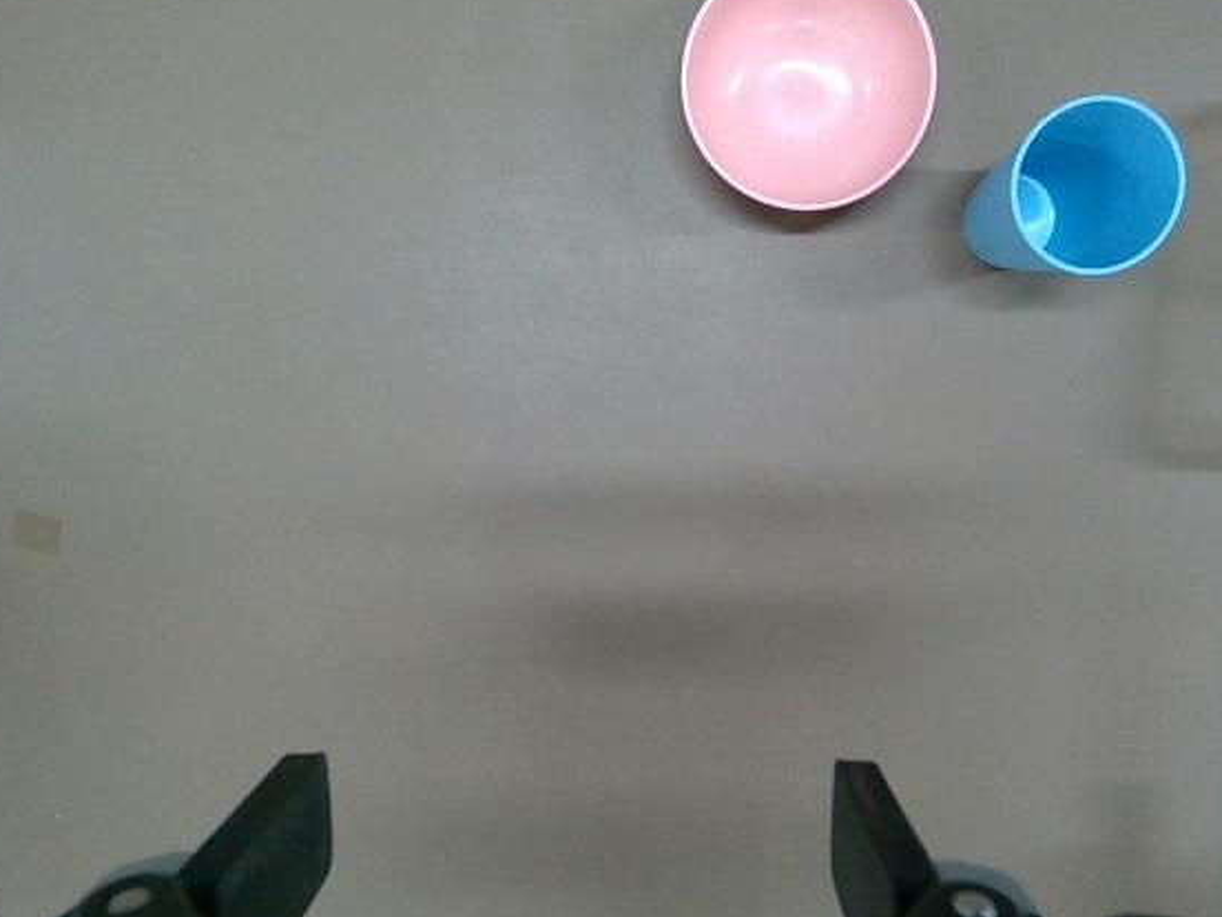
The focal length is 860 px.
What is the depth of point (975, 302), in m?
0.518
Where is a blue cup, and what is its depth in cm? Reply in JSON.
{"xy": [1085, 198], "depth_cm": 47.5}
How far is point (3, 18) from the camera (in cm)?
50.5
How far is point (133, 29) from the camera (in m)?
0.505
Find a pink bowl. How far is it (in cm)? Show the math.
Location: (809, 52)
Endpoints: (682, 77), (935, 77)
Size in the image = 935 - 682 = 253 px
Actual size ≈ 13.4 cm
Depth = focal length * actual size / size in the image = 860 * 13.4 / 253 = 45.5 cm
